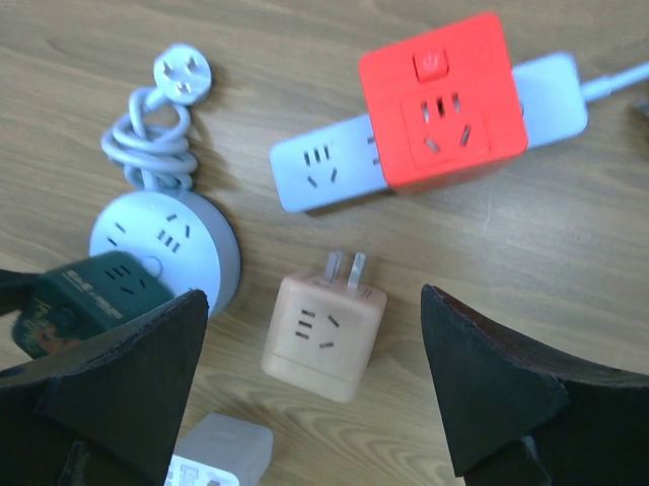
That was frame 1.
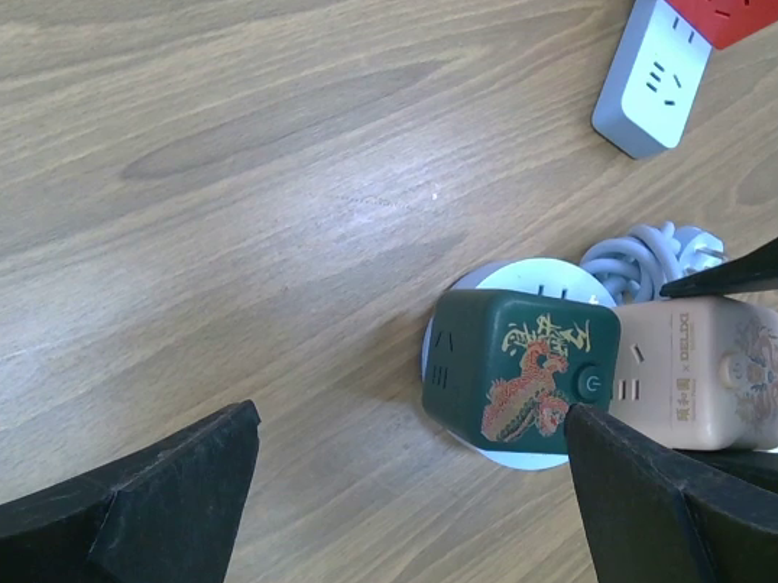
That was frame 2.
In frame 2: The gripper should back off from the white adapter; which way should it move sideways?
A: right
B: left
B
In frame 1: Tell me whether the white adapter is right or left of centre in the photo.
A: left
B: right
A
